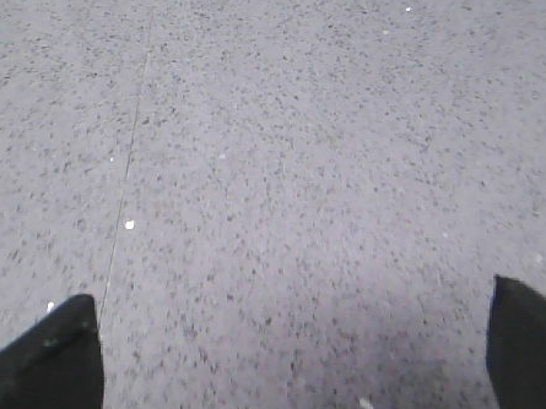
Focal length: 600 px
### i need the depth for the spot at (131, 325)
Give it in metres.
0.290

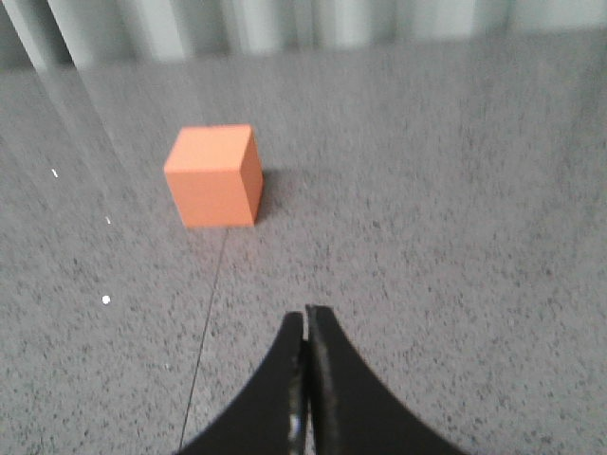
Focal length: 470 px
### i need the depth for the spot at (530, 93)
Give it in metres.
0.506

